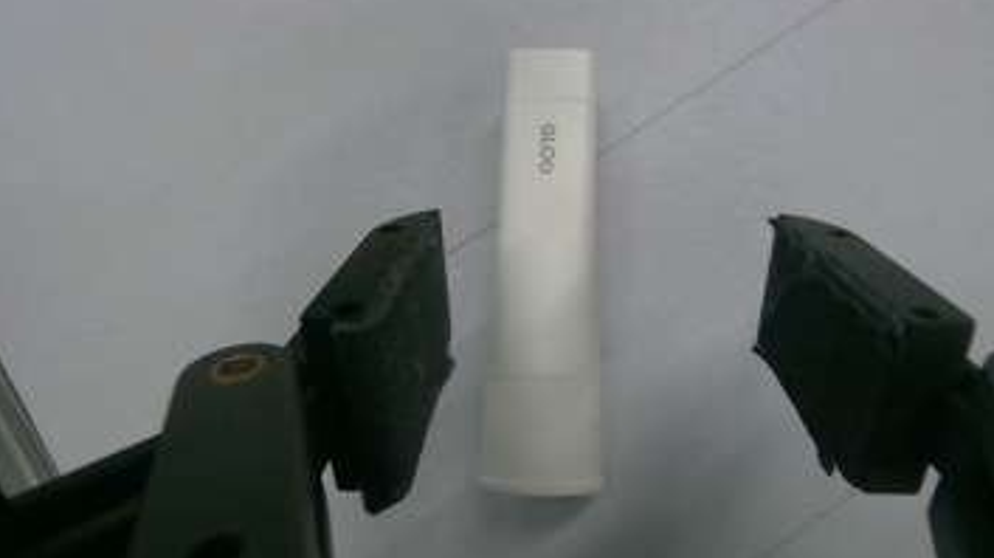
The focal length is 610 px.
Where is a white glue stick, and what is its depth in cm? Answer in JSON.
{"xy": [542, 271], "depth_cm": 12.1}
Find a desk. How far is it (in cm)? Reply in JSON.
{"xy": [181, 125], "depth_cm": 14.7}
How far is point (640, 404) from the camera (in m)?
0.136
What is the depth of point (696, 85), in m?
0.142
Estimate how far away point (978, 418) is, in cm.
7.3
